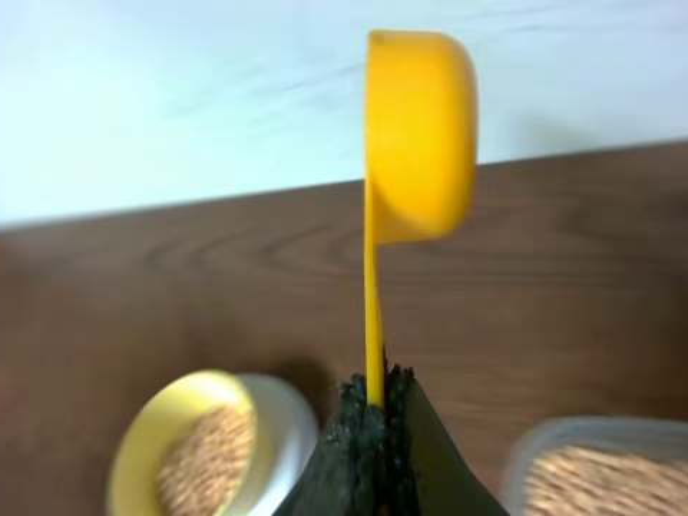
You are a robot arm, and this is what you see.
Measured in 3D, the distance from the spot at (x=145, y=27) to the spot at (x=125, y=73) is seventy-three millimetres.
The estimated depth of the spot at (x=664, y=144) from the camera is four hundred twenty millimetres.
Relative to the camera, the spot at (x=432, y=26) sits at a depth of three hundred eighty-eight millimetres.
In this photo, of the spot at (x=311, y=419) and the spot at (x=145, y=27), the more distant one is the spot at (x=145, y=27).
